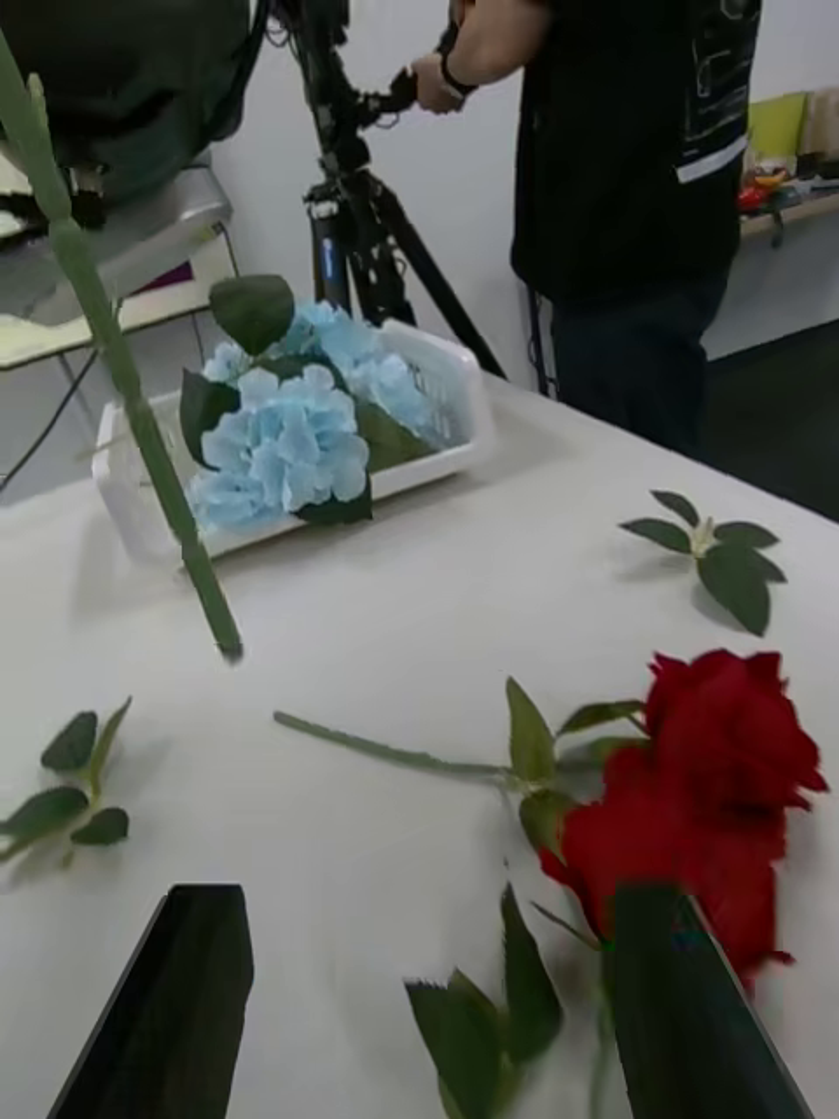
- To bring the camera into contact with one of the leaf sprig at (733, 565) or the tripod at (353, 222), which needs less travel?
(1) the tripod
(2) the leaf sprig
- 2
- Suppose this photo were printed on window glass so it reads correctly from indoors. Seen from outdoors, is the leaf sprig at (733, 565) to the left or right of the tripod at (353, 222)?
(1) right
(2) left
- 2
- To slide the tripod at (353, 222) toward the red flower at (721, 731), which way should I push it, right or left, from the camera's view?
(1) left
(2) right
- 2
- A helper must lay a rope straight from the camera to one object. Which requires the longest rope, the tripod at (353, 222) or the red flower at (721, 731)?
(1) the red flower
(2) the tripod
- 2
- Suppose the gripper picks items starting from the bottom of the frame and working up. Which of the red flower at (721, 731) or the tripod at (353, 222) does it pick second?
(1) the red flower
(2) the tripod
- 2
